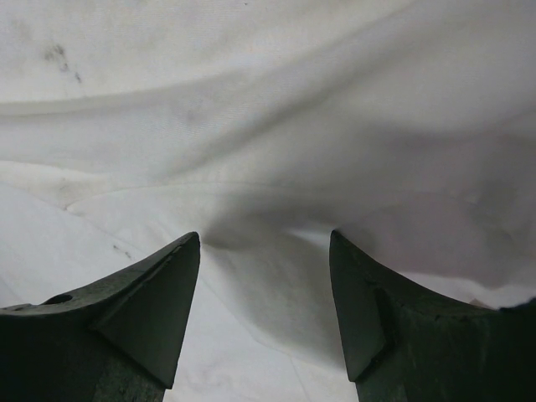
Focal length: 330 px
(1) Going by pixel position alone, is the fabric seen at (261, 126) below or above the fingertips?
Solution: In the picture, the fabric seen at (261, 126) is above the fingertips.
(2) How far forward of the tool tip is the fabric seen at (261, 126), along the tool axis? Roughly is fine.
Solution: It's 0.03 m.
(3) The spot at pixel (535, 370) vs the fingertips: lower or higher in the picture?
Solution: The spot at pixel (535, 370) is lower in the picture.
